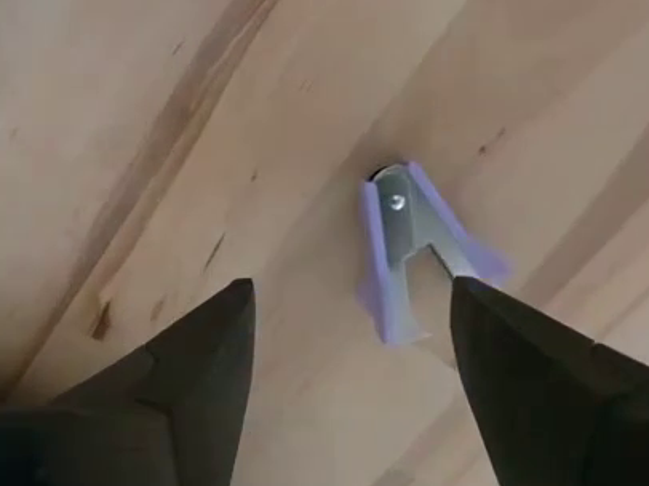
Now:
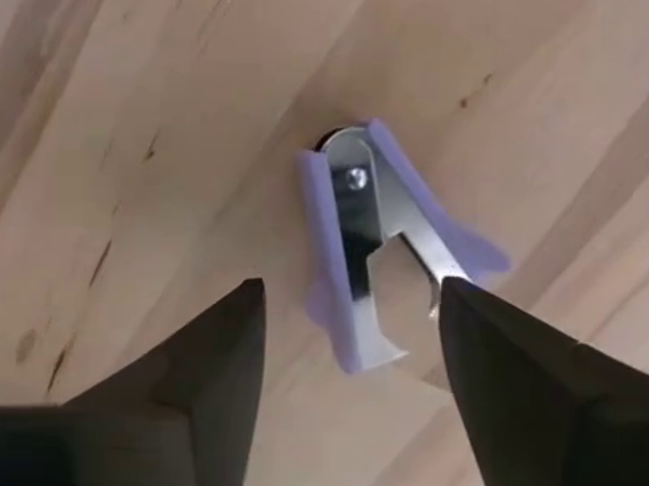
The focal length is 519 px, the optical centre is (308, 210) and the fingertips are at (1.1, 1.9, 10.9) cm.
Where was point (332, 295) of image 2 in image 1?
[376, 286]
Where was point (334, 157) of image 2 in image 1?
[382, 186]
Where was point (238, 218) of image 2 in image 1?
[311, 226]
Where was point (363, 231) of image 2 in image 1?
[400, 240]
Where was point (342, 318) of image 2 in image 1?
[383, 304]
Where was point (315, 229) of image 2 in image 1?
[366, 237]
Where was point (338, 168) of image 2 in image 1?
[384, 194]
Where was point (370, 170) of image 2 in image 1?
[407, 196]
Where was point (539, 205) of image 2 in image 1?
[544, 229]
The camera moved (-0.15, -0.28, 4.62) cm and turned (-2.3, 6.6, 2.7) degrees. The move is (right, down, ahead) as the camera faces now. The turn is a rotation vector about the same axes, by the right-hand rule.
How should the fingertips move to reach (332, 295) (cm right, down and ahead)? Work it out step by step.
Match in image 1: (376, 286)
Lens distortion: small
With the camera's turn undone = (376, 286) rotated by (2.3, -6.6, -2.7) degrees = (319, 262)
Parallax in y = 262 - 295 = -33 px
Pixels from centre = 262 - 210 = 52 px
Depth = (focal length * move down - pixels from centre * move ahead) / parallax = (519 * (-0.28) - 52 * 4.62) / (-33) = (-145.32 - 240.24) / (-33) = -385.56 / (-33) = 11.7 cm
Right of the camera = (x - centre x) * depth / focal length = (332 - 308) * 11.7 / 519 = 0.5 cm
Down from the camera = (y - centre y) * depth / focal length = (295 - 210) * 11.7 / 519 = 1.9 cm
From the fingertips = (right, down, depth) - fingertips = (0.5, 1.9, 11.7) - (1.1, 1.9, 10.9) = (-0.6, 0.0, 0.8) cm
Would the fingertips close on that exact spot? maybe
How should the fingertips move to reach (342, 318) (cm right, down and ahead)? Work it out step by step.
Match in image 1: (383, 304)
Lens distortion: small
With the camera's turn undone = (383, 304) rotated by (2.3, -6.6, -2.7) degrees = (326, 280)
Parallax in y = 280 - 318 = -38 px
Pixels from centre = 280 - 210 = 70 px
Depth = (focal length * move down - pixels from centre * move ahead) / parallax = (519 * (-0.28) - 70 * 4.62) / (-38) = (-145.32 - 323.4) / (-38) = -468.72 / (-38) = 12.3 cm
Right of the camera = (x - centre x) * depth / focal length = (342 - 308) * 12.3 / 519 = 0.8 cm
Down from the camera = (y - centre y) * depth / focal length = (318 - 210) * 12.3 / 519 = 2.6 cm
From the fingertips = (right, down, depth) - fingertips = (0.8, 2.6, 12.3) - (1.1, 1.9, 10.9) = (-0.3, 0.7, 1.4) cm
Would the fingertips close on that exact spot? maybe
